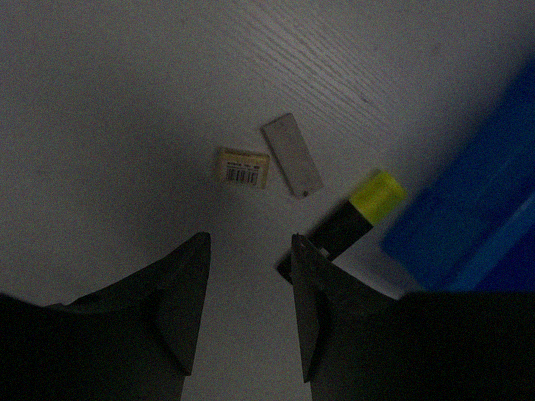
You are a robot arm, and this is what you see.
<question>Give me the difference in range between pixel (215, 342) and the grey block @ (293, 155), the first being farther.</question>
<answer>5.1 cm, approximately.</answer>
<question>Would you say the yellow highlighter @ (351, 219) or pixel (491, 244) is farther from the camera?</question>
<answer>I'd go with the yellow highlighter @ (351, 219).</answer>
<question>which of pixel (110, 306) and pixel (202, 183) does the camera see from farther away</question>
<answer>I think pixel (202, 183).</answer>
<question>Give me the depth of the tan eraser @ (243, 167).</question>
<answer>I'd say 21.4 cm.</answer>
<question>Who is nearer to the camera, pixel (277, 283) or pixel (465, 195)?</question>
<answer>Pixel (465, 195) is closer to the camera.</answer>
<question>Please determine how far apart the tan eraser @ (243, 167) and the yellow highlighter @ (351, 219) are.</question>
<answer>They're about 8.2 cm apart.</answer>
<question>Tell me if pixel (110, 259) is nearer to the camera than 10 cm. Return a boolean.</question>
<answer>false</answer>
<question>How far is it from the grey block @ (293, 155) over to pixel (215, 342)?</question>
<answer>Roughly 16.7 cm.</answer>
